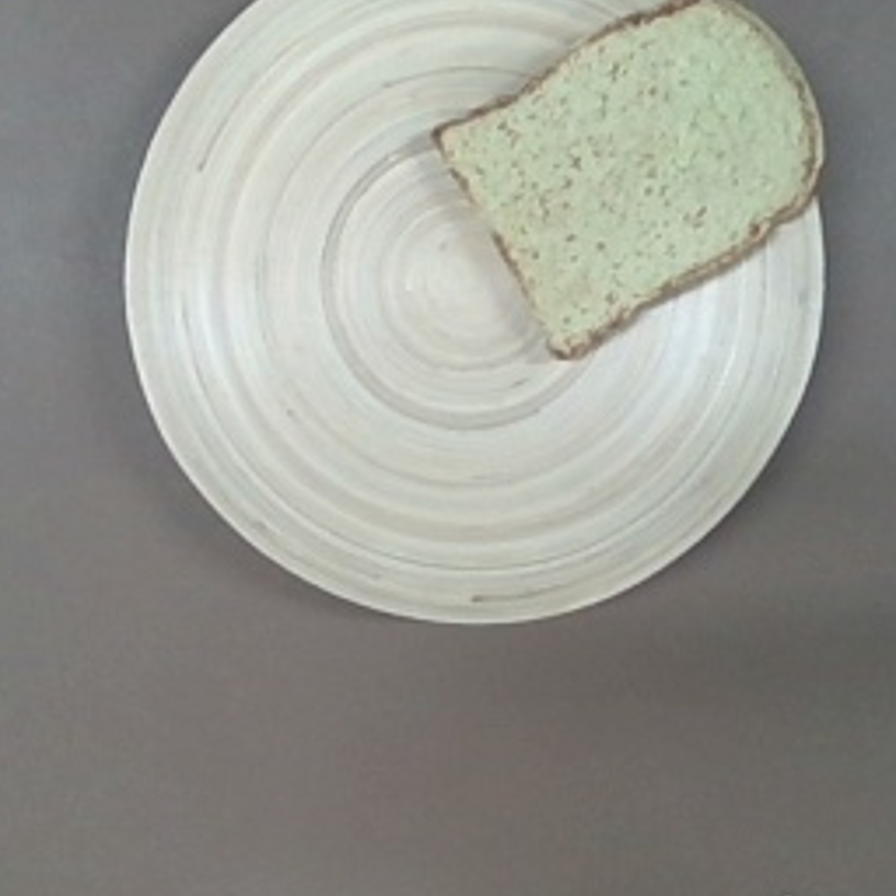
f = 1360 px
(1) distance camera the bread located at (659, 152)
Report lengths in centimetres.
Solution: 56.8 centimetres.
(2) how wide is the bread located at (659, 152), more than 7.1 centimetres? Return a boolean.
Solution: True
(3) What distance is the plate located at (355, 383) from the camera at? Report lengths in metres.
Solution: 0.626 metres.
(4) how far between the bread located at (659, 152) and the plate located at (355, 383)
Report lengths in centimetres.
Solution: 16.8 centimetres.
